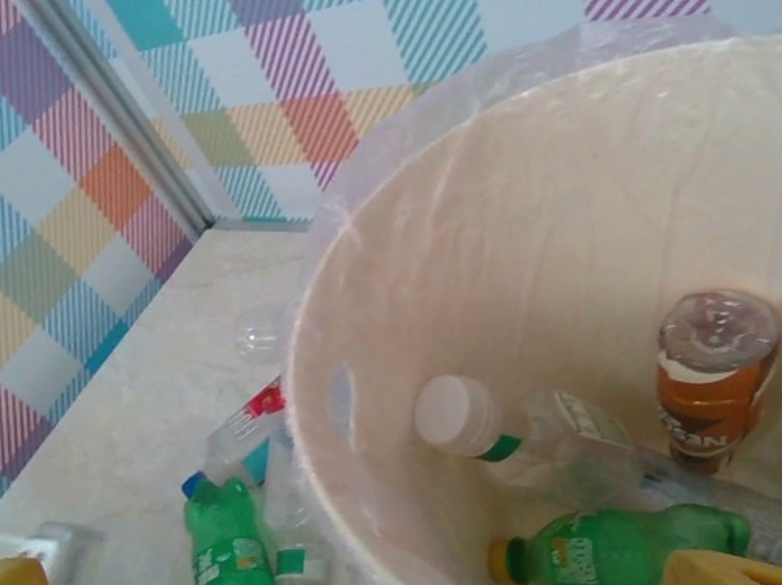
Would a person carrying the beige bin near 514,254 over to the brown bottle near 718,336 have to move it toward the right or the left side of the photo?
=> right
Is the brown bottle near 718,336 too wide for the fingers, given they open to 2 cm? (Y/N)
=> Y
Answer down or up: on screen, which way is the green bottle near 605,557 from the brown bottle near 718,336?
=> down
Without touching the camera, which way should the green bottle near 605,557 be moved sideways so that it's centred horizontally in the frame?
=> left
